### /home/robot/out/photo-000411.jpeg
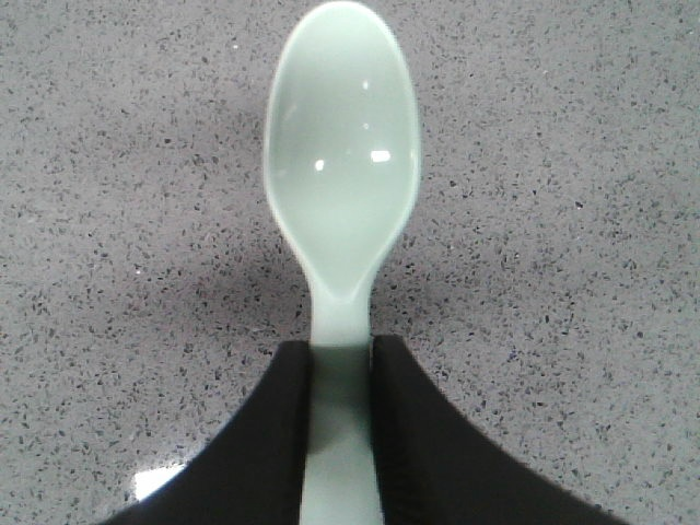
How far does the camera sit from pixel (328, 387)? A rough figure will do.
11 centimetres

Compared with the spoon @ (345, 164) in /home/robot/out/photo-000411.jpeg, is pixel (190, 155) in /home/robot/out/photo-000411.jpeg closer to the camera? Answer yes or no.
no

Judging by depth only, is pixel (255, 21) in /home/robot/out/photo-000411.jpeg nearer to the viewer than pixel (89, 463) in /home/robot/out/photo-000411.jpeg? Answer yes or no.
no

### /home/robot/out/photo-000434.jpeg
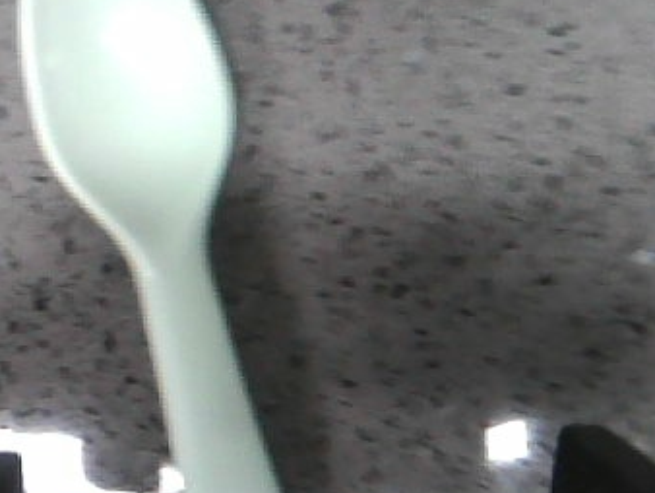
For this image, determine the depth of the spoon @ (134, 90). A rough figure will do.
16 centimetres

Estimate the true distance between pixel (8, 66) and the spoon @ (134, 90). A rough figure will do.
3 centimetres

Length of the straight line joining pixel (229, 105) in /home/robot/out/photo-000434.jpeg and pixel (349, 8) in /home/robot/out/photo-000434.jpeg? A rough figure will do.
3 centimetres

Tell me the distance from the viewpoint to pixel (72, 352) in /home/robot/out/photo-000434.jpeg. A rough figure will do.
18 centimetres

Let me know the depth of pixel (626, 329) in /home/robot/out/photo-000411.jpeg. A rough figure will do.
27 centimetres

